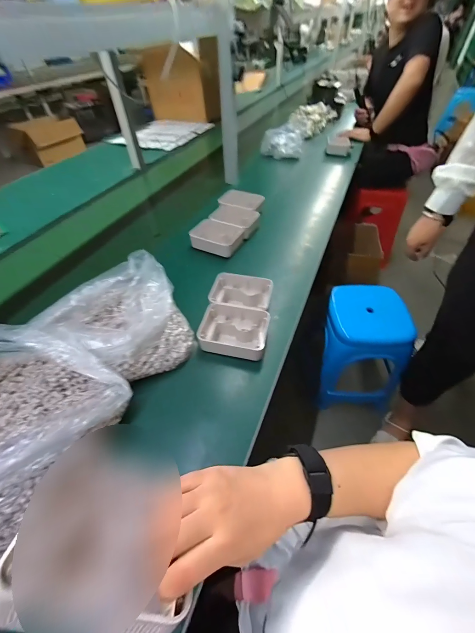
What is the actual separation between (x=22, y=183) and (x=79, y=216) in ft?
0.632

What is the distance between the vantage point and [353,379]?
51.97 inches

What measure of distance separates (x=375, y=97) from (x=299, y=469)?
179.7 cm

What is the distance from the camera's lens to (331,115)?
147.7cm

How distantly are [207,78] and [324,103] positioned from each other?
64.0cm

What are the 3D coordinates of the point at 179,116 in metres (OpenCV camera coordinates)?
(-0.326, -1.131, 1.478)

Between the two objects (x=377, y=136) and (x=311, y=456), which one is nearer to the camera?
(x=311, y=456)

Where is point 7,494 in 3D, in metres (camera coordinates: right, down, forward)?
(-0.263, 0.203, 0.299)

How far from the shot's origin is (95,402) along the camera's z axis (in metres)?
0.379

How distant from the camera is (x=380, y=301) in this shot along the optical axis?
3.177 feet

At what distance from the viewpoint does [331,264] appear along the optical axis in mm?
1570

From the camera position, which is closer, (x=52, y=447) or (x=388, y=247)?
(x=52, y=447)

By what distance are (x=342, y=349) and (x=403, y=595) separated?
835 mm

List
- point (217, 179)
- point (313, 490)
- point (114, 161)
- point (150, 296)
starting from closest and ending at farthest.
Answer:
1. point (313, 490)
2. point (150, 296)
3. point (114, 161)
4. point (217, 179)

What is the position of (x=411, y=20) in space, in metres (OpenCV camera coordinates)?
(0.749, -1.270, 1.123)

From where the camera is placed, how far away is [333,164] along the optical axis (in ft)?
3.928

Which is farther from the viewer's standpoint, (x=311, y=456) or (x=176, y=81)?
(x=176, y=81)

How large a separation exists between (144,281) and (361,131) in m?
1.364

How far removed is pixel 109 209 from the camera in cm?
114.2

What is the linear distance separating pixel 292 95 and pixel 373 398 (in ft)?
7.871

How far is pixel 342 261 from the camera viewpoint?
5.114 ft

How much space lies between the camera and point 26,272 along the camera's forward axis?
90.8 centimetres

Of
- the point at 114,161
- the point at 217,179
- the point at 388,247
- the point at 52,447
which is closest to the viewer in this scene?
the point at 52,447
